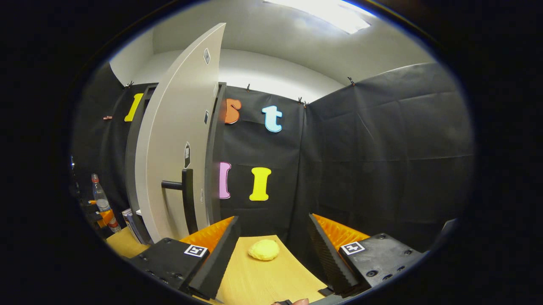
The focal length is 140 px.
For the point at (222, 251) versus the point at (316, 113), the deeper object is the point at (316, 113).
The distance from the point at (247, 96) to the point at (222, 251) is 41.6 inches.
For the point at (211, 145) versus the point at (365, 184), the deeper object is the point at (365, 184).
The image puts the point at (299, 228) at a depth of 35.1 inches.
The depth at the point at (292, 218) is 38.7 inches.
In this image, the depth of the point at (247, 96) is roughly 36.8 inches.
